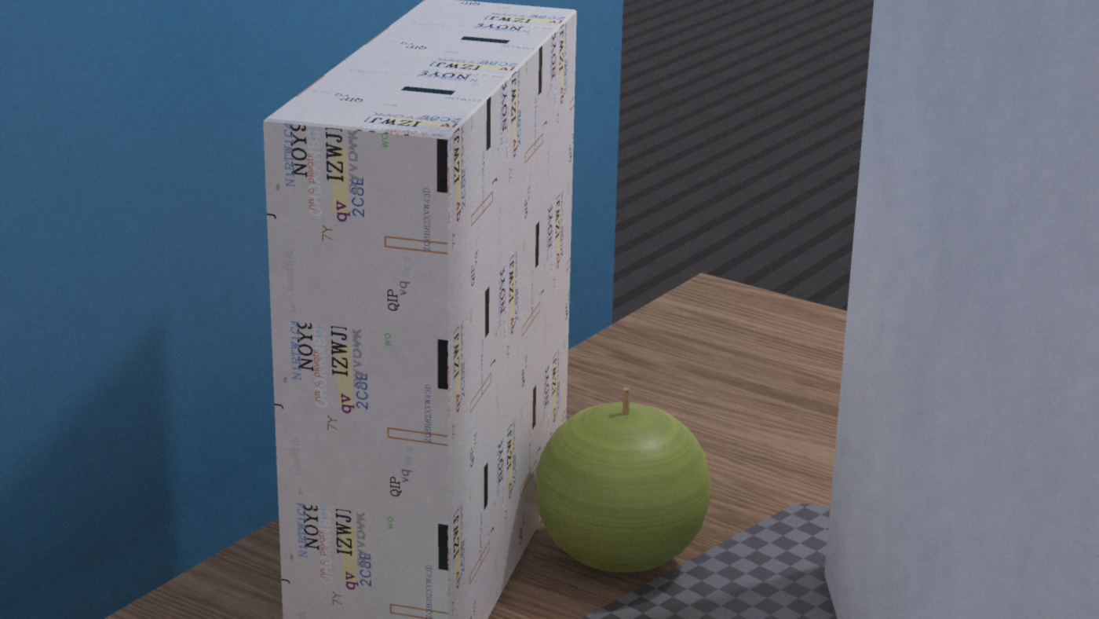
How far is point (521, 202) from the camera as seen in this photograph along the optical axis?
67.7 cm

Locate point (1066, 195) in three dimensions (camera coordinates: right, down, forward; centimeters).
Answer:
(11.4, -2.5, 42.6)

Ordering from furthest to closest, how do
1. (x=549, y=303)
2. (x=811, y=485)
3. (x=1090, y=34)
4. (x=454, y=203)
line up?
(x=811, y=485), (x=549, y=303), (x=454, y=203), (x=1090, y=34)

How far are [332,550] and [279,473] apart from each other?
0.105ft

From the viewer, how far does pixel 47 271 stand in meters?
0.722

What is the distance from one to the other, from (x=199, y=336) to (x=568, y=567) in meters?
0.186

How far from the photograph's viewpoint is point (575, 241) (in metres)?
1.030

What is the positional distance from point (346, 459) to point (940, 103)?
22.3 cm

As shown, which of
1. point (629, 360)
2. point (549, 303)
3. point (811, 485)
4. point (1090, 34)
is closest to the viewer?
point (1090, 34)

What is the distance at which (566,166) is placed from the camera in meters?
0.739

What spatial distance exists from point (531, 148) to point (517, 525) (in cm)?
14.6

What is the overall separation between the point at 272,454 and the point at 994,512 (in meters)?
0.442

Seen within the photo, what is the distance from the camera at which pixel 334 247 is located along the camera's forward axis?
0.603m

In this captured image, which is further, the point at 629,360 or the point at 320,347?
the point at 629,360

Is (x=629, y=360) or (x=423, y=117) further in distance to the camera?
(x=629, y=360)

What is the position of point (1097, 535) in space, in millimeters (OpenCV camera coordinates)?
(114, 47, 402)

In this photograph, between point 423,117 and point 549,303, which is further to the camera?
point 549,303

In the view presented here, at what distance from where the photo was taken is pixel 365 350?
2.015 ft

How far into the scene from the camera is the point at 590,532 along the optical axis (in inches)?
27.71

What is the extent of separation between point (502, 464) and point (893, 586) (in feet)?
0.512

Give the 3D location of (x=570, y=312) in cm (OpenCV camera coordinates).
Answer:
(1.1, 0.1, 104.3)

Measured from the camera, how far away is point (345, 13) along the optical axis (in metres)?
0.829

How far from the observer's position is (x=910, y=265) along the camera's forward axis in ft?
1.925
